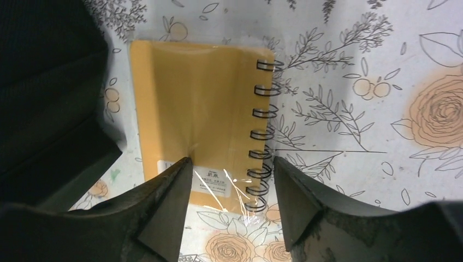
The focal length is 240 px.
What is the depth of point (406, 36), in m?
0.115
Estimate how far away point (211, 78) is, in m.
0.133
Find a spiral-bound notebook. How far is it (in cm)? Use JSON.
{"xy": [205, 89], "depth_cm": 13.6}
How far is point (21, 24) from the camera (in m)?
0.094
